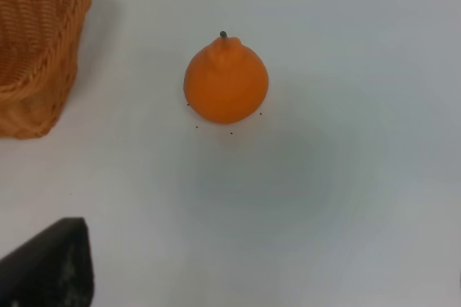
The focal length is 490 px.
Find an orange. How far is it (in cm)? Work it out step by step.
Position in the image: (226, 82)
Opposite edges: (196, 112), (255, 53)
Apparent size = √((255 − 196)² + (112 − 53)²) = 83 px
Real size ≈ 8.1 cm
Distance from the camera = focal length × real size / apparent size = 490 × 8.1 / 83 = 47.8 cm
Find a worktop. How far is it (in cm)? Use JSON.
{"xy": [368, 172], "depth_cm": 44.8}
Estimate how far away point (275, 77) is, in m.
0.537
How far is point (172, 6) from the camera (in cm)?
63.3
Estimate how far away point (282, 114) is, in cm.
50.0
